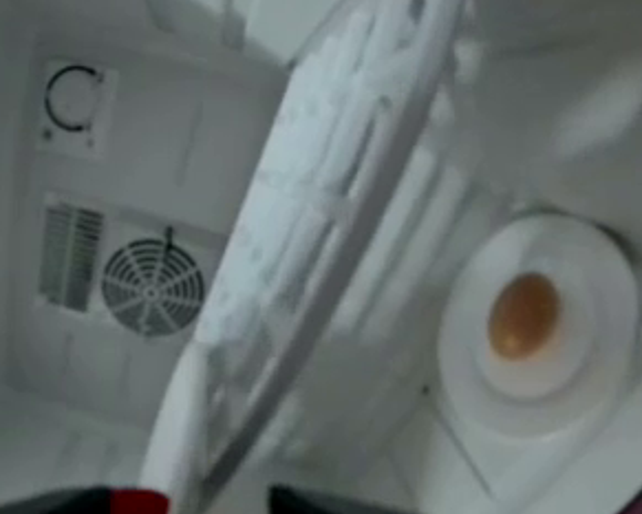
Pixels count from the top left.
What depth would a depth sensor at the camera report for the spot at [76, 451]?
A. 20.8 cm
B. 33.9 cm
=> A.
Distance of the spot at [84, 391] from camera < 50 cm?
A. No
B. Yes
=> B.
Is the spot at [210, 51] in excess of 30 cm from the lens?
A. Yes
B. No
=> B.
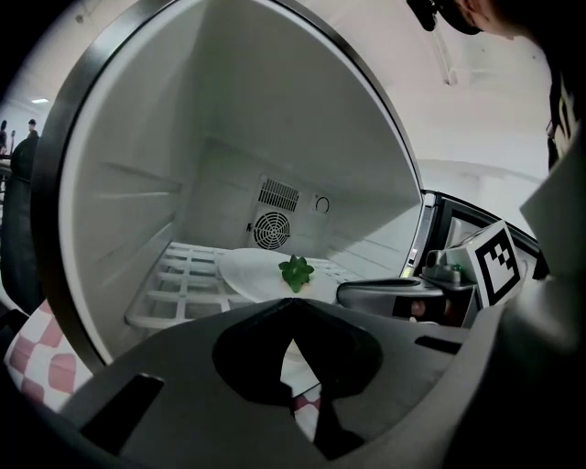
What depth would a depth sensor at the camera report for the fridge shelf at [169, 291]?
A. 8.9 cm
B. 17.5 cm
=> A.
Distance of the spot at [315, 250] from camera < 50 cm?
A. Yes
B. No
=> A.
Is the spot at [357, 256] in excess of 20 cm from the lens?
A. No
B. Yes
=> B.
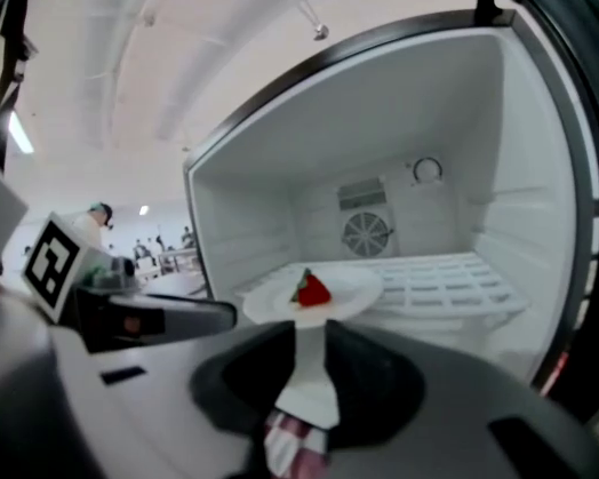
What depth would a depth sensor at the camera report for the spot at [282, 214]?
A. 77.7 cm
B. 37.5 cm
C. 161.1 cm
=> B.
Distance of the spot at [302, 190] from camera < 50 cm?
A. No
B. Yes
=> B.
Is the spot at [252, 120] in excess of 20 cm from the lens?
A. No
B. Yes
=> A.
